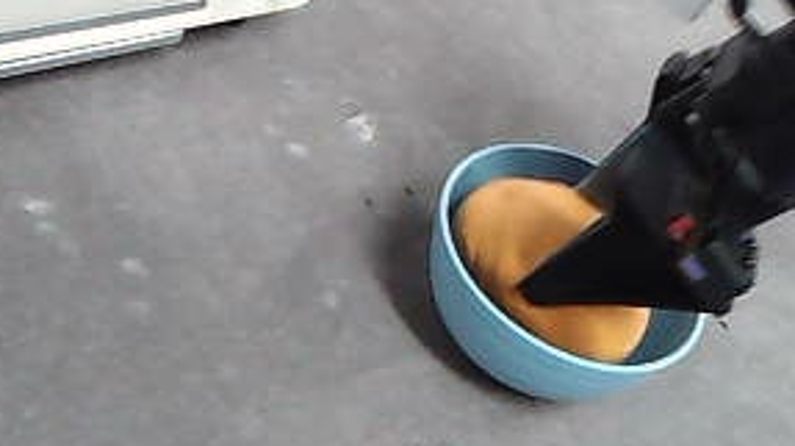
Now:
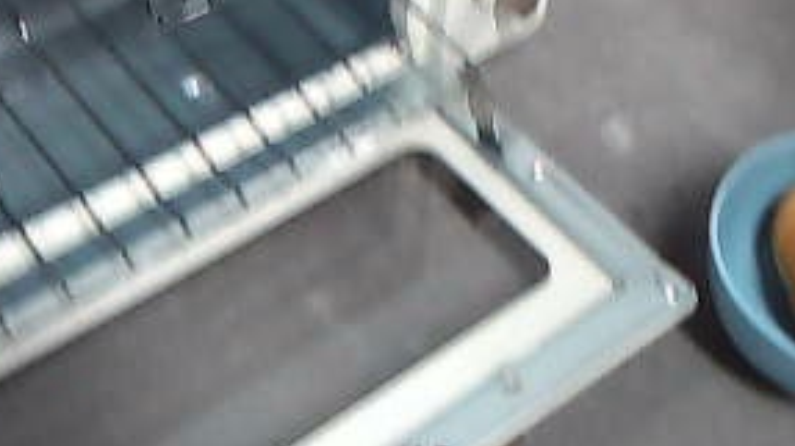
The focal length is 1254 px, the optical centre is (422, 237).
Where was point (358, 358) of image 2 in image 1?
[63, 265]
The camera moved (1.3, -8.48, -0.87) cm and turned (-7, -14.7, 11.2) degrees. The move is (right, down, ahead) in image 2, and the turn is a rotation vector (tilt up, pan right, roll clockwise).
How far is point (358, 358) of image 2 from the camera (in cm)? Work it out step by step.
Match in image 1: (63, 265)
Lens distortion: small
With the camera's turn undone = (63, 265) rotated by (7, 14.7, -11.2) degrees = (389, 149)
Parallax in y = 149 − 358 = -209 px
Pixels from centre = 149 − 237 = -88 px
Depth = (focal length × move down − pixels from centre × move ahead) ÷ parallax = (1254 × (-8.48) − (-88) × (-0.87)) ÷ (-209) = (-10633.92 − 76.56) ÷ (-209) = -10710.48 ÷ (-209) = 51.2 cm
